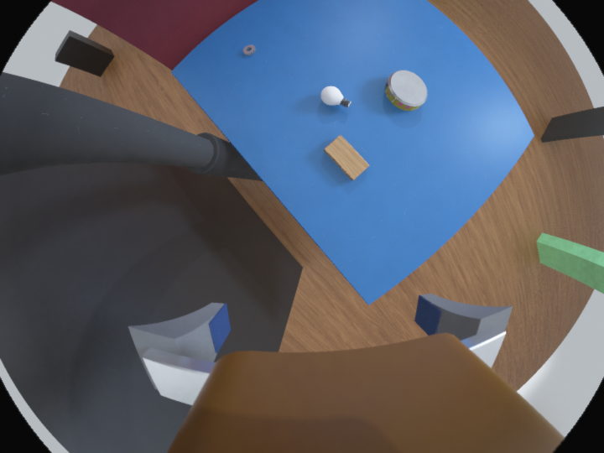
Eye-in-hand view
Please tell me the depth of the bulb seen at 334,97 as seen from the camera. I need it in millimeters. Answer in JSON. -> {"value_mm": 327}
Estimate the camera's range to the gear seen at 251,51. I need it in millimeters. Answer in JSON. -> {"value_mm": 343}
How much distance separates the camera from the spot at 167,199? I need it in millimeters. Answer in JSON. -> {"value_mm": 566}
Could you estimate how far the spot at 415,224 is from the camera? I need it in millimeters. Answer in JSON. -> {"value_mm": 383}
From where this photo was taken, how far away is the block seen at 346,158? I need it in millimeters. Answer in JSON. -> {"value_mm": 357}
